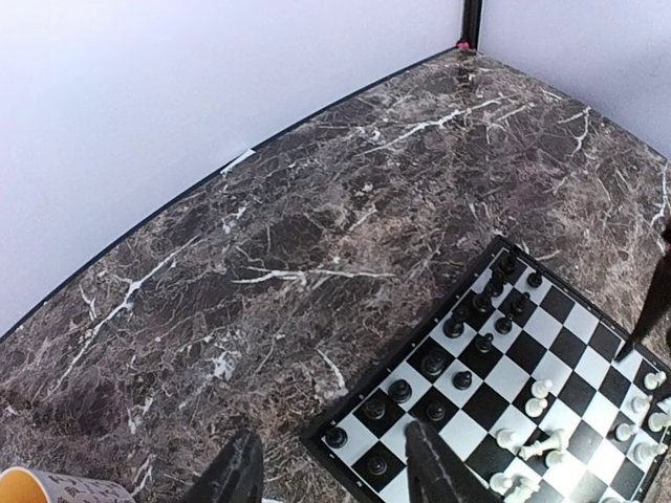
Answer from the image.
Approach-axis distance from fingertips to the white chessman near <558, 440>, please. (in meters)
0.077

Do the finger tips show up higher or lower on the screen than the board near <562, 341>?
Lower

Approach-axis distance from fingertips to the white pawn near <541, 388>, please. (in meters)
0.122

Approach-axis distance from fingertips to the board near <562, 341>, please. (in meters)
0.158

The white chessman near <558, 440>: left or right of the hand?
right

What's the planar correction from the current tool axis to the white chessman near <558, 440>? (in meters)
right: 0.181, down: 0.137

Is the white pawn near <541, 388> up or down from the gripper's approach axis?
down

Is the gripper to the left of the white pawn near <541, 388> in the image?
Yes

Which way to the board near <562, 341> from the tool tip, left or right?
right

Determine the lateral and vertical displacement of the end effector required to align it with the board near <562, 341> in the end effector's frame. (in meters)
right: 0.214, down: 0.099

